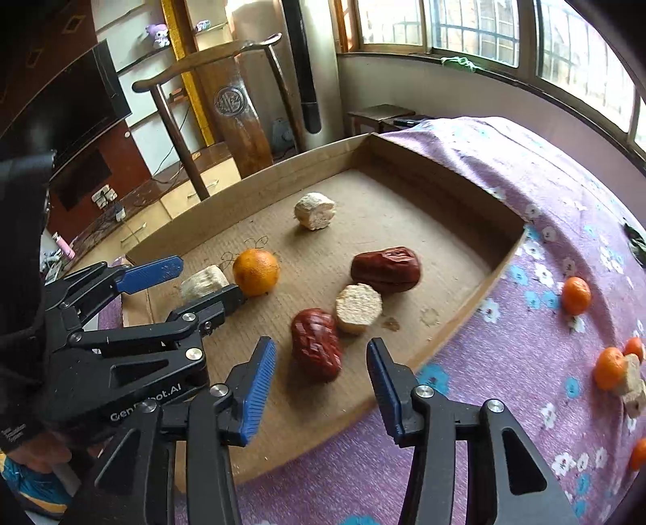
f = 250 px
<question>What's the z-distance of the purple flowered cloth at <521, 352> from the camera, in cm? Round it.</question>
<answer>I'd estimate 13 centimeters.</answer>
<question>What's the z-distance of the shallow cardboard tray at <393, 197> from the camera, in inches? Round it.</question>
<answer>About 9 inches.</answer>
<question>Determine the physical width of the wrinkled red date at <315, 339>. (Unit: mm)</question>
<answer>The wrinkled red date at <315, 339>: about 27 millimeters.</answer>
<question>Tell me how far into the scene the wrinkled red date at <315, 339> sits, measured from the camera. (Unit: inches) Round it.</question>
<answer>It's 5 inches away.</answer>
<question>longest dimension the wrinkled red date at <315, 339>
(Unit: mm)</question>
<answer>It comes to about 42 millimeters.</answer>
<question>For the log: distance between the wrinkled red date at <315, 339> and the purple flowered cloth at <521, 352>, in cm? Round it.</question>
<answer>Just about 15 centimeters.</answer>
